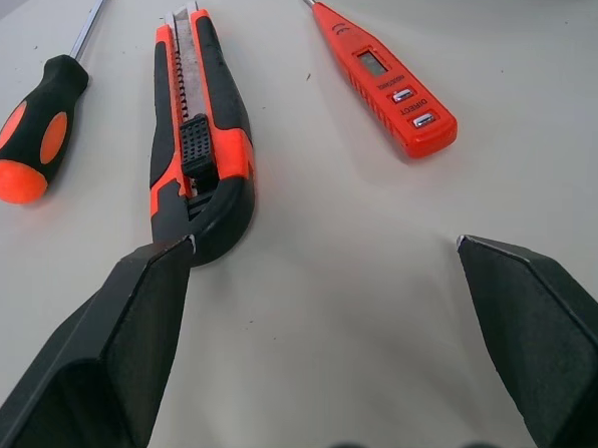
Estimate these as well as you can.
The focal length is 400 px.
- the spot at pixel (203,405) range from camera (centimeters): 9.9
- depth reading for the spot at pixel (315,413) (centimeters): 9.3
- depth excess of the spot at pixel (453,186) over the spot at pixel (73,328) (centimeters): 5.3
